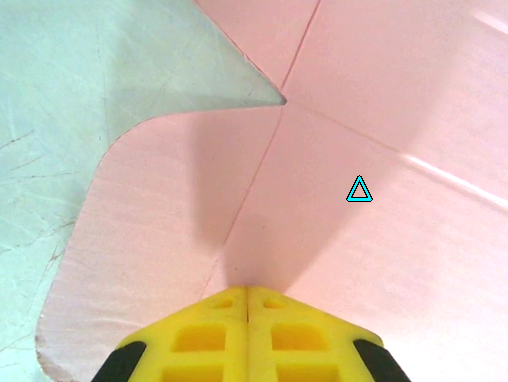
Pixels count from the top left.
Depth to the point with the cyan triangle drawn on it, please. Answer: About 91 millimeters.
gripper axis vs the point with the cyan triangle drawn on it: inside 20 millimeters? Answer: no
